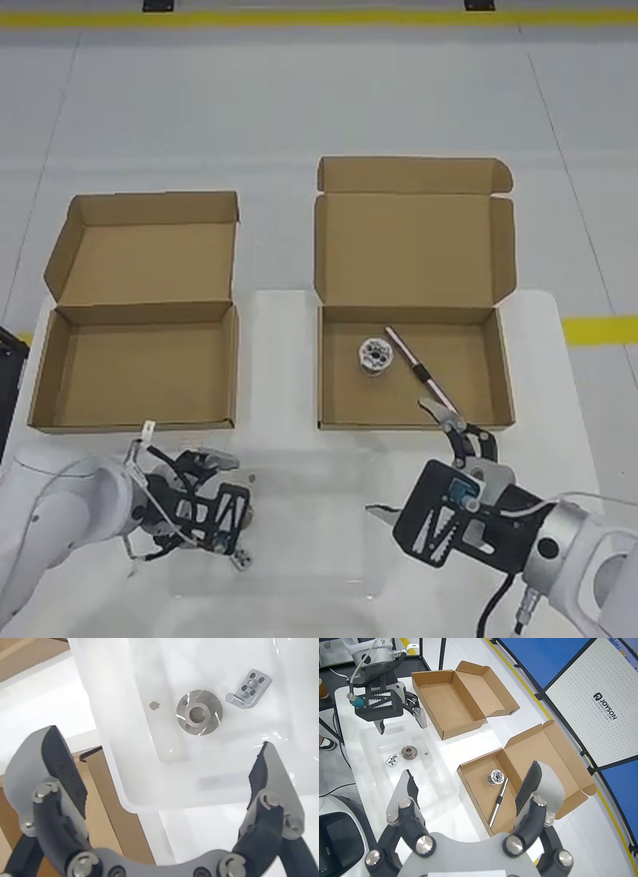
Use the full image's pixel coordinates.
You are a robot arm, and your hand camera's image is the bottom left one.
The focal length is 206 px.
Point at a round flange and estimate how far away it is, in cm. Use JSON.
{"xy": [198, 712], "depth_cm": 24.3}
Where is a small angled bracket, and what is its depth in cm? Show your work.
Position in the image: (249, 688)
Endpoints: (236, 705), (265, 674)
Size in pixels = sqrt((265 - 236)**2 + (705 - 674)**2) = 42 px
True size ~ 4.4 cm
Depth = focal length * true size / size in pixels = 206 * 4.4 / 42 = 21.6 cm
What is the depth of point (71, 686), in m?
0.29
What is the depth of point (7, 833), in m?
0.32
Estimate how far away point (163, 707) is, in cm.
26.0
